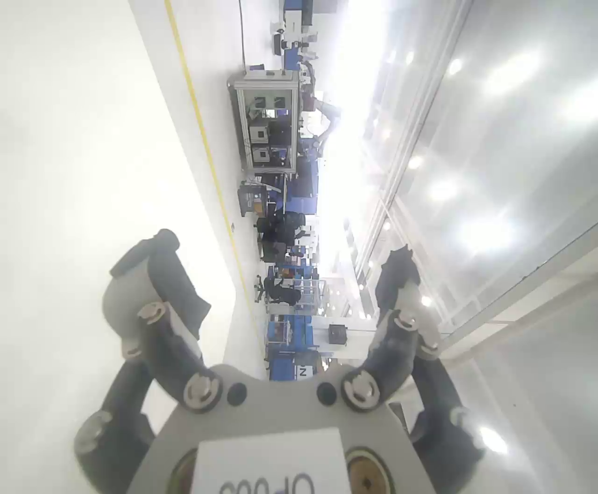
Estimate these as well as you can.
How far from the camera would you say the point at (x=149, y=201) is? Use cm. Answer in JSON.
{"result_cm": 38.2}

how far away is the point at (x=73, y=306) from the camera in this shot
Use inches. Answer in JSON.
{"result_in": 9.9}

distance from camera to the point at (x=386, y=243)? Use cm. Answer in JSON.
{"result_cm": 651.8}

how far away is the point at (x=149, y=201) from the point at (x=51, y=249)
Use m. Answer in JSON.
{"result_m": 0.176}

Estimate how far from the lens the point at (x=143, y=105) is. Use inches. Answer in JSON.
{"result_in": 14.1}

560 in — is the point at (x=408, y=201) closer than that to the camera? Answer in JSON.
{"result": true}

